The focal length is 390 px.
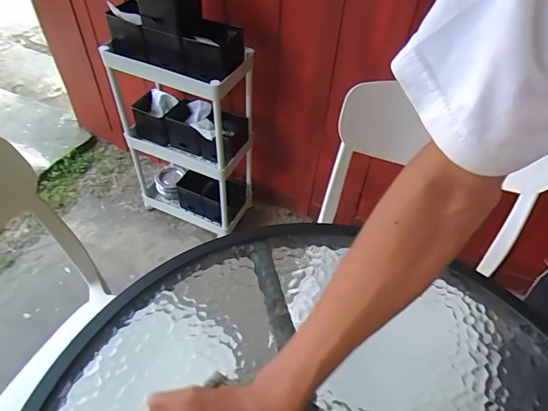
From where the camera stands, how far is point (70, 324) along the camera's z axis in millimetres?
699

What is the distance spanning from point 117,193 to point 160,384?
1247mm

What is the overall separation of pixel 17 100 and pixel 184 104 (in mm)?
1160

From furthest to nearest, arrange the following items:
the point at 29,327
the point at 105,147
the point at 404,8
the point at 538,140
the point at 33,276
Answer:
the point at 105,147, the point at 33,276, the point at 29,327, the point at 404,8, the point at 538,140

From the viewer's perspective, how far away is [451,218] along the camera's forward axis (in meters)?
0.270

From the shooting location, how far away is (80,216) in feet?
4.668

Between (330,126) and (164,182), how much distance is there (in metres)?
0.645

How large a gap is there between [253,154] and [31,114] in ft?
3.828

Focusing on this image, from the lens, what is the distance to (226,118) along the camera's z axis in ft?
3.689

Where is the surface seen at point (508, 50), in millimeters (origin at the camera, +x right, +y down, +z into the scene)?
(115, -76, 192)

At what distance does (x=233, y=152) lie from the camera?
46.98 inches

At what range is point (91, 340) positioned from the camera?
41.3cm

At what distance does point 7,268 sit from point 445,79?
4.764 ft

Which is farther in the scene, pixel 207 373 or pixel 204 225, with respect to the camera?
pixel 204 225

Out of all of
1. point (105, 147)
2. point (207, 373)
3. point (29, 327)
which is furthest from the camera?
point (105, 147)

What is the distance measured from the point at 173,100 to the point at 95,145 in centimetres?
65.8

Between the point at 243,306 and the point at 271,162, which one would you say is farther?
the point at 271,162

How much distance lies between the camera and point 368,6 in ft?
2.815

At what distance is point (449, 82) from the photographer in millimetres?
230

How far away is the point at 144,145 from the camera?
3.957ft

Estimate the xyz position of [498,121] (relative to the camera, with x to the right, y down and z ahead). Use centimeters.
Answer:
(11.7, -4.4, 20.4)

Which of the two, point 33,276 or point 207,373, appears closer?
point 207,373

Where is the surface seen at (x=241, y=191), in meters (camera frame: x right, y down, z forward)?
(-0.112, -0.049, 1.372)
